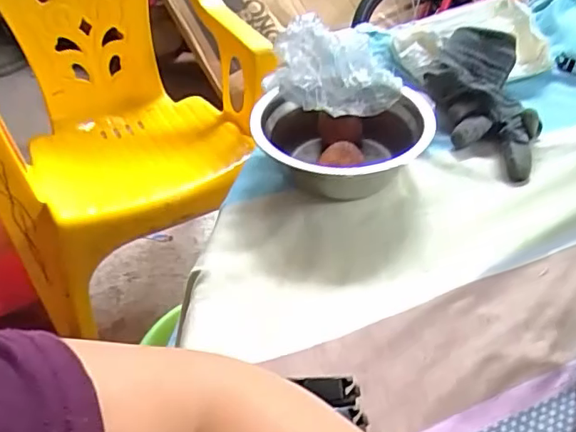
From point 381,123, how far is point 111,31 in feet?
3.625

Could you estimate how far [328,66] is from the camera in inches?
18.26

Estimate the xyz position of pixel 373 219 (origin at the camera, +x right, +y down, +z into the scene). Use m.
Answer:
(0.063, 0.003, 0.399)

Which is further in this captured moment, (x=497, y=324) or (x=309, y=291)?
(x=309, y=291)

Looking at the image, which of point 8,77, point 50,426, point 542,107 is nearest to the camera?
point 50,426

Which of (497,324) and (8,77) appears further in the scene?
(8,77)

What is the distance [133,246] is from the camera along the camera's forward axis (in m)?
1.591

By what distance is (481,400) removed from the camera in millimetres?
294

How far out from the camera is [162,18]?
2.469 meters

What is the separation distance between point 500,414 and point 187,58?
2.259 meters

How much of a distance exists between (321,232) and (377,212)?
45mm

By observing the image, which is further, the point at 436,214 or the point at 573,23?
the point at 573,23

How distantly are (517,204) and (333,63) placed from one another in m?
0.189

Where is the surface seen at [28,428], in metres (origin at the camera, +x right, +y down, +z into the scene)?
(-0.075, 0.061, 0.165)

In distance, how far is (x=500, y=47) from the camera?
1.671 ft

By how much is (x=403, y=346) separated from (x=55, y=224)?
882 mm

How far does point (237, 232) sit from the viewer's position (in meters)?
0.401

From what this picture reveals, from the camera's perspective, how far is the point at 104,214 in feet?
3.399

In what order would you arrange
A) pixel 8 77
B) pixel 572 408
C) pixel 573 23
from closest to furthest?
pixel 572 408
pixel 573 23
pixel 8 77

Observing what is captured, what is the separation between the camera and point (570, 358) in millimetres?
311

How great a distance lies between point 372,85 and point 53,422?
350mm

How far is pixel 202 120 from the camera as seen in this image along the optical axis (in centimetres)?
132.4

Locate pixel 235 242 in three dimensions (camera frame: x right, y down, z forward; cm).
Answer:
(-3.7, 1.9, 39.2)
